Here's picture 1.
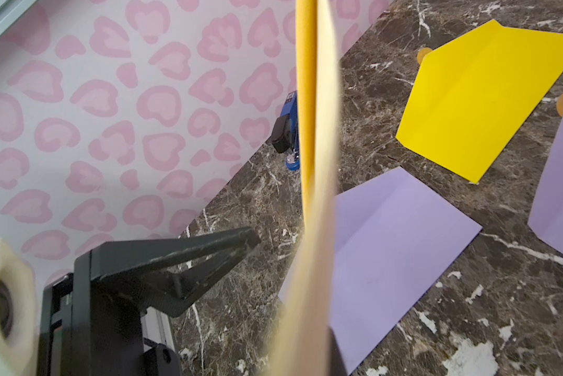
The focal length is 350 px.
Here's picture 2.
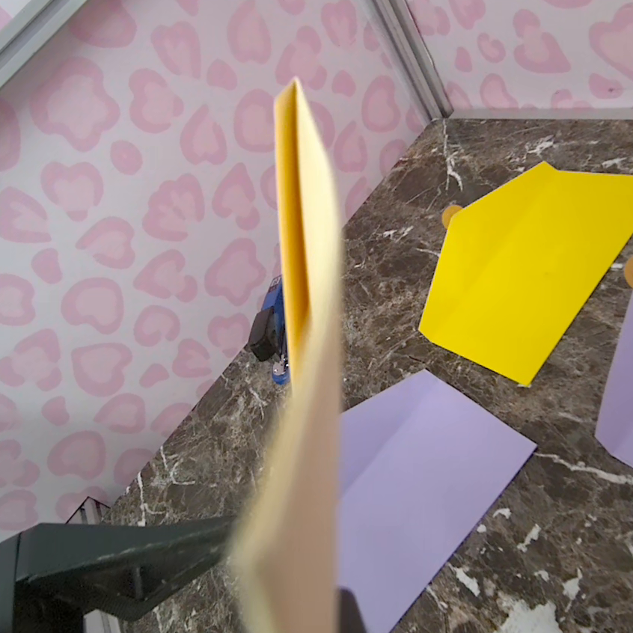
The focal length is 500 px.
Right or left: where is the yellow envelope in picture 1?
right
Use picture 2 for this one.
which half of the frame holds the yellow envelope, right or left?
right
